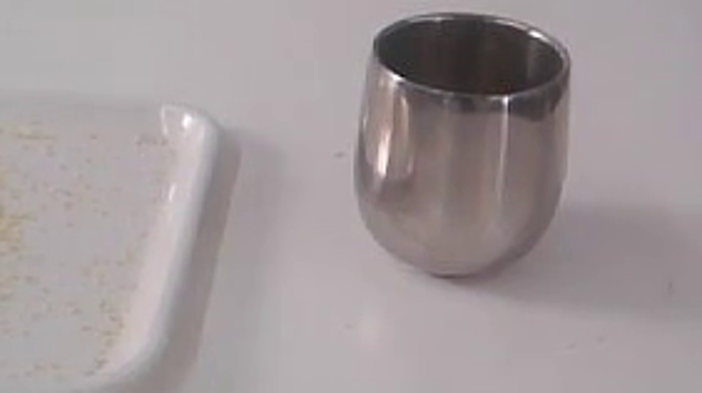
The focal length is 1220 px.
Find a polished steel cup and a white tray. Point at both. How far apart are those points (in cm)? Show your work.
Polished steel cup: at (479, 177), depth ≈ 41.3 cm
White tray: at (58, 317), depth ≈ 42.0 cm
Offset in the image plane ≈ 15.1 cm
Depth offset = 42.0 - 41.3 = 0.7 cm
Distance = sqrt(offset in the image plane^2 + depth offset^2) = sqrt(15.1^2 + 0.7^2) = 15.1 cm
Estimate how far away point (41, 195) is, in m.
0.483
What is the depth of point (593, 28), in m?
0.645
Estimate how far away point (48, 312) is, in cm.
42.1
